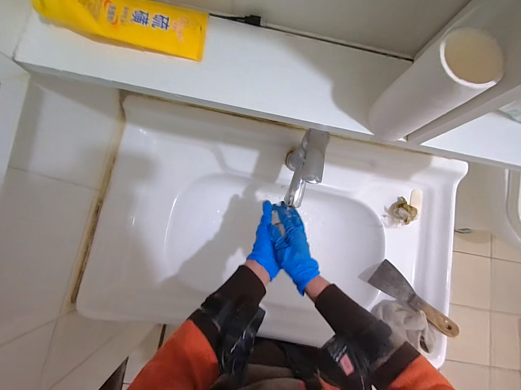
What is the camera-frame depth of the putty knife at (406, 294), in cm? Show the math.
Opposite edges: (373, 271), (459, 330)
Real size across the view ~ 24.5 cm
Apparent size = sqrt((459 - 373)**2 + (330 - 271)**2) = 104 px
Focal length ~ 230 px
Depth = focal length * real size / apparent size = 230 * 24.5 / 104 = 54.2 cm
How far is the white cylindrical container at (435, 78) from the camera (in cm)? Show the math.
Opposite edges: (368, 124), (500, 46)
Real size across the view ~ 13.7 cm
Apparent size = sqrt((500 - 368)**2 + (124 - 46)**2) = 153 px
Depth = focal length * real size / apparent size = 230 * 13.7 / 153 = 20.6 cm
